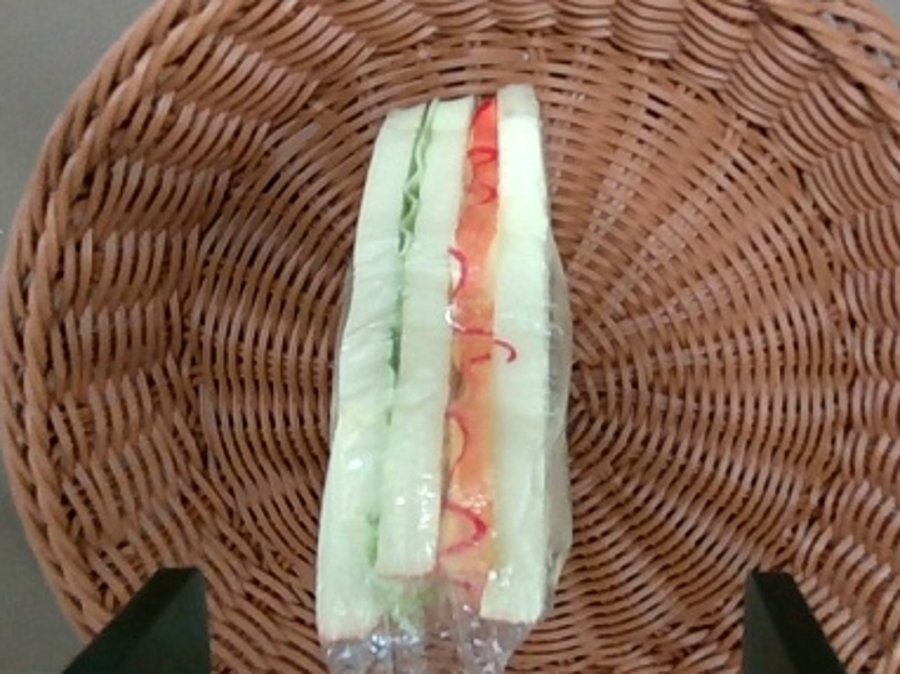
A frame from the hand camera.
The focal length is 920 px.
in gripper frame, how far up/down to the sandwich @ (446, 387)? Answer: Up 0.9 inches.
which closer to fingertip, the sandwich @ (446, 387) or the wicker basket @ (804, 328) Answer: The sandwich.
